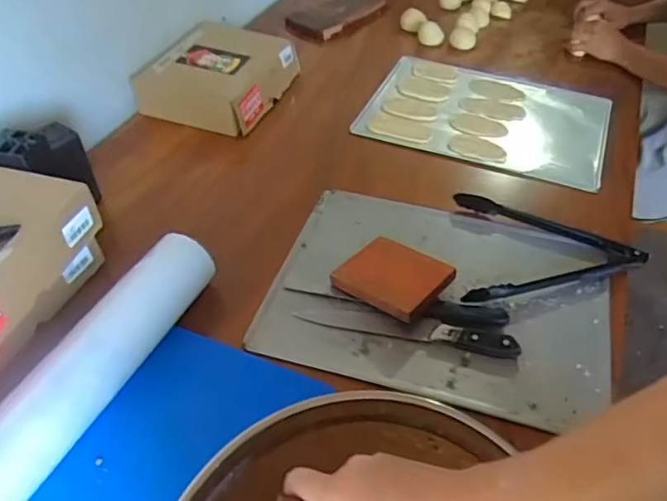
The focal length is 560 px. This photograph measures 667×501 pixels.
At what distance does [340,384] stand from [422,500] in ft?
1.170

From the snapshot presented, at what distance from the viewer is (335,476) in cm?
36.3

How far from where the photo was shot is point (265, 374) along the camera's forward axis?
685 mm

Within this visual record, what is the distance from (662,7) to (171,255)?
1497mm

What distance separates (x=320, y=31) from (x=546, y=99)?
0.581m

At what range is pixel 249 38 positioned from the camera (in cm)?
113.9

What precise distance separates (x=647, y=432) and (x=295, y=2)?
1.304 meters

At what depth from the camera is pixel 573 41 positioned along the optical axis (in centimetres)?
133.4

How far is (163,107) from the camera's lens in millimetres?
1076

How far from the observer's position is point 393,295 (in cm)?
72.7

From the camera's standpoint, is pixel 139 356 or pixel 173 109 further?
pixel 173 109

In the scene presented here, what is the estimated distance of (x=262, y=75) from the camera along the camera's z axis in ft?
3.683

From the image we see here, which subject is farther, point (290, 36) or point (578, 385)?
point (290, 36)

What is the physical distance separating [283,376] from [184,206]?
0.391 meters

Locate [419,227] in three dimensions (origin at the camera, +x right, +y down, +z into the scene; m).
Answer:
(0.135, -0.036, 0.870)

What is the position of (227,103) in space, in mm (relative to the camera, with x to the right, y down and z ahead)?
(-195, -272, 1050)

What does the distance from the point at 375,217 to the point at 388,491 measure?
22.95 inches

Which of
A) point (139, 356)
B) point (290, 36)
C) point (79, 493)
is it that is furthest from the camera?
point (290, 36)

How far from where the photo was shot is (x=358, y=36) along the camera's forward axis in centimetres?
138.2

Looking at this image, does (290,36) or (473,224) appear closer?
(473,224)

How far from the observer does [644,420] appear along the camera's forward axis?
347 mm

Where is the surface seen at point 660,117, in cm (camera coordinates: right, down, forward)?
(90.2, -36.7, 149.7)

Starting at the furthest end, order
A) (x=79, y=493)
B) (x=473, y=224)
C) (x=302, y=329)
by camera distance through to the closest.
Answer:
(x=473, y=224) > (x=302, y=329) > (x=79, y=493)
